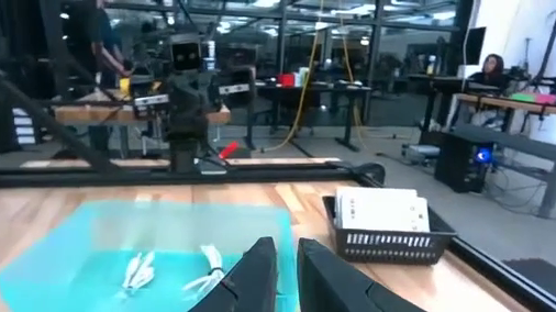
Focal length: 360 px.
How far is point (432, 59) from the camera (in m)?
4.112
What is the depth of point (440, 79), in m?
3.692
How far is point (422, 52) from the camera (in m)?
4.512
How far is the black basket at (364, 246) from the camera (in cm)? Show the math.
Real size ≈ 14.3 cm
Edges: (330, 227), (448, 242)
Size in pixels = √((448 − 330)² + (242 − 227)²) = 119 px
Depth = focal length × real size / size in pixels = 360 × 14.3 / 119 = 43.3 cm
